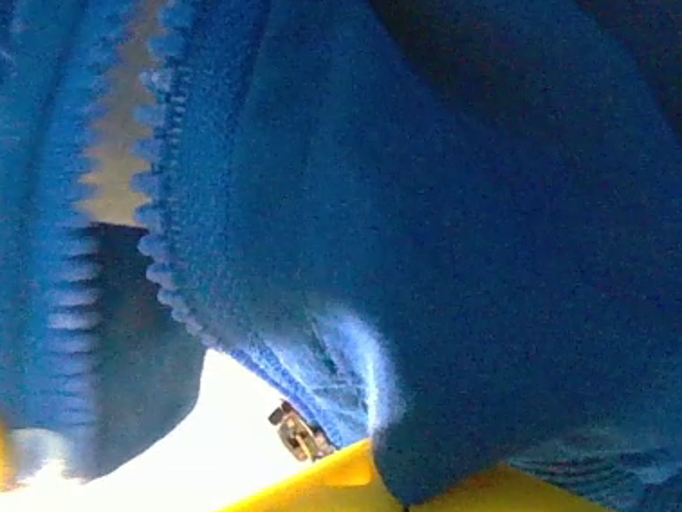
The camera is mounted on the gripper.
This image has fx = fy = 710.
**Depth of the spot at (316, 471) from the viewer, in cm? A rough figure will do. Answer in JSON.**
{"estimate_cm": 8}

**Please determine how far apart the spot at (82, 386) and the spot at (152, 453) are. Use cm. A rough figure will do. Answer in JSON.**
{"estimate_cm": 13}

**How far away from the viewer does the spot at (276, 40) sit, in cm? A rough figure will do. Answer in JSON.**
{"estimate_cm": 10}

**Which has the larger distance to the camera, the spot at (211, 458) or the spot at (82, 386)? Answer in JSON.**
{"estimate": "spot at (211, 458)"}

